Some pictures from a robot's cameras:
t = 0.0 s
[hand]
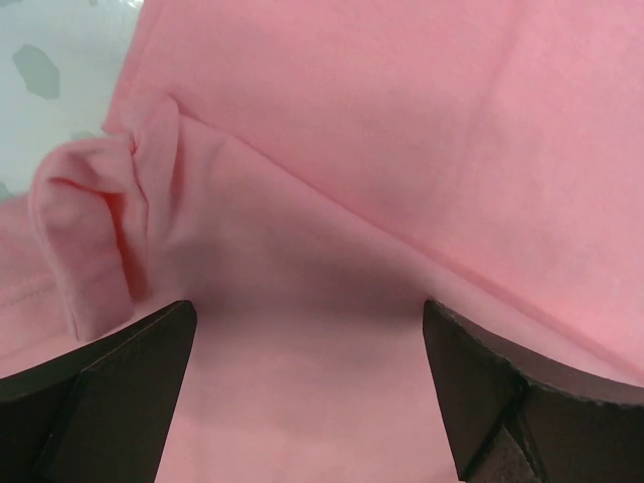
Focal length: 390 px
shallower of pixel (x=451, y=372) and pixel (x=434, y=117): pixel (x=451, y=372)
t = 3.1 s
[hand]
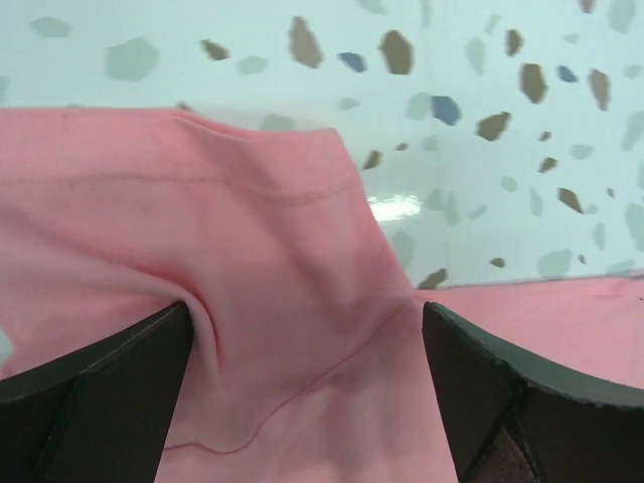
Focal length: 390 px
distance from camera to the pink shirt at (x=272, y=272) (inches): 6.1
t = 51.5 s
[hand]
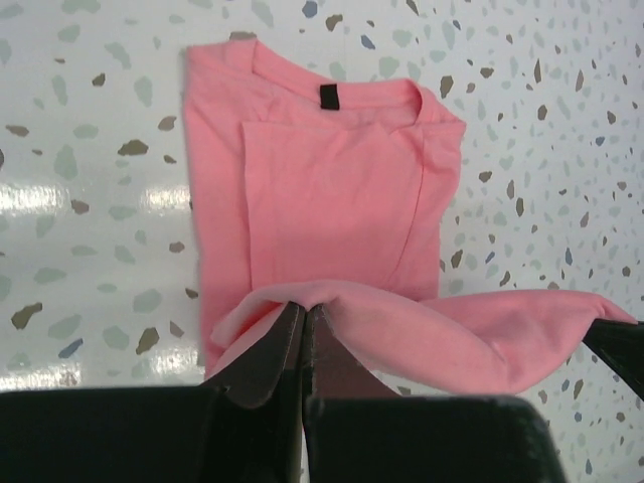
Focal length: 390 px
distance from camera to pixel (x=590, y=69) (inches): 18.6
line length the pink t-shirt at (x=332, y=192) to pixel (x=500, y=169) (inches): 7.9
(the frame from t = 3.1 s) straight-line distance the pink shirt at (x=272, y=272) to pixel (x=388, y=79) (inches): 3.8
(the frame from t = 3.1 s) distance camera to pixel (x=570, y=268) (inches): 7.8
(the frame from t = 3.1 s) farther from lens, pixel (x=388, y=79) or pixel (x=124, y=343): pixel (x=388, y=79)
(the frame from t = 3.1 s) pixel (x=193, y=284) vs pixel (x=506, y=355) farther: pixel (x=193, y=284)
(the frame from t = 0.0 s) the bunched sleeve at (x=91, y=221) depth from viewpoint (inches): 5.3
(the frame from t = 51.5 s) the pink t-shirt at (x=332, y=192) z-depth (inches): 13.0
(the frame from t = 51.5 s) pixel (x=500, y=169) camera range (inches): 16.3
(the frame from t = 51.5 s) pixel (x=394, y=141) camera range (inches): 13.7
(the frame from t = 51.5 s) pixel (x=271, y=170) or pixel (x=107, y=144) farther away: pixel (x=271, y=170)
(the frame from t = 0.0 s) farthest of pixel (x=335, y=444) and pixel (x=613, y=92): pixel (x=335, y=444)
